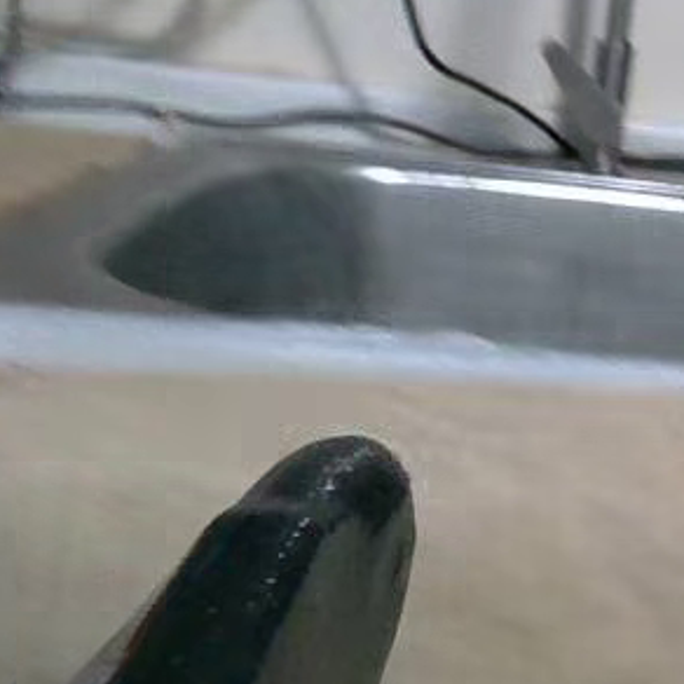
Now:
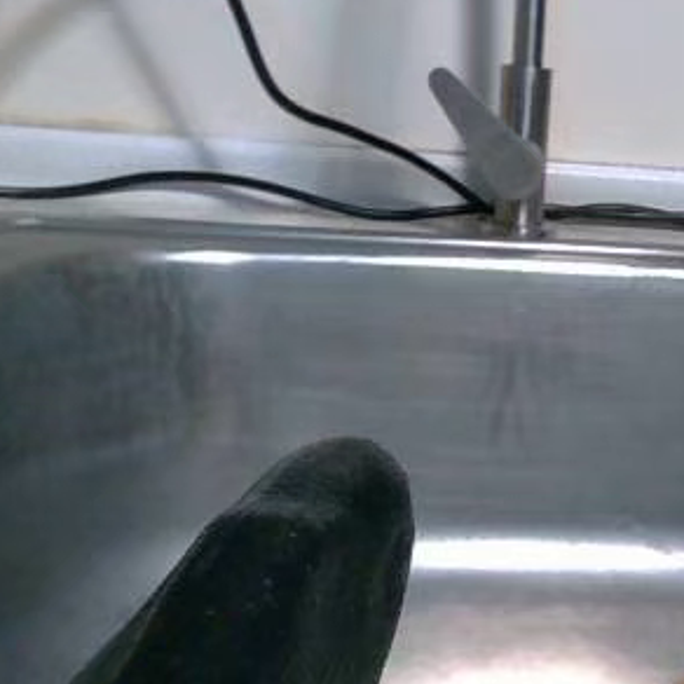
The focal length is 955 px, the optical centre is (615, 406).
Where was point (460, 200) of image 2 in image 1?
[554, 146]
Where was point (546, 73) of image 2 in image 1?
[630, 48]
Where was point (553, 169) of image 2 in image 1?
[631, 125]
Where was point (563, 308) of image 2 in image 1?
[633, 231]
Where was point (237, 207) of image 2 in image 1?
[382, 142]
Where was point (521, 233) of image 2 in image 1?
[602, 171]
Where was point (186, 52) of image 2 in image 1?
[350, 18]
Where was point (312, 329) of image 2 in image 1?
[443, 234]
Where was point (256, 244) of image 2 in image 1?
[399, 171]
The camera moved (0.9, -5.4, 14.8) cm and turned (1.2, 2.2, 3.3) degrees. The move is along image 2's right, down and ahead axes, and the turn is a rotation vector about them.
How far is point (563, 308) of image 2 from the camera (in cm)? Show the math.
In image 1: (633, 231)
Lens distortion: small
Corrected for the turn = (633, 231) rotated by (-1.2, -2.2, -3.3) degrees = (587, 252)
Parallax in y = 252 - 308 = -56 px
Pixels from centre = 252 - 406 = -154 px
Depth = (focal length × move down - pixels from centre × move ahead) / parallax = (955 × (-5.4) - (-154) × 14.8) / (-56) = (-5157 - (-2279.2)) / (-56) = -2877.8 / (-56) = 51.4 cm
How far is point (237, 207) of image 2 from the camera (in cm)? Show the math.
In image 1: (382, 142)
Lens distortion: small
Corrected for the turn = (382, 142) rotated by (-1.2, -2.2, -3.3) degrees = (330, 176)
Parallax in x = 330 - 237 = 93 px
Pixels from centre = 330 - 615 = -285 px
Depth = (focal length × move right - pixels from centre × move ahead) / parallax = (955 × 0.9 - (-285) × 14.8) / 93 = (859.5 - (-4218)) / 93 = 5077.5 / 93 = 54.6 cm
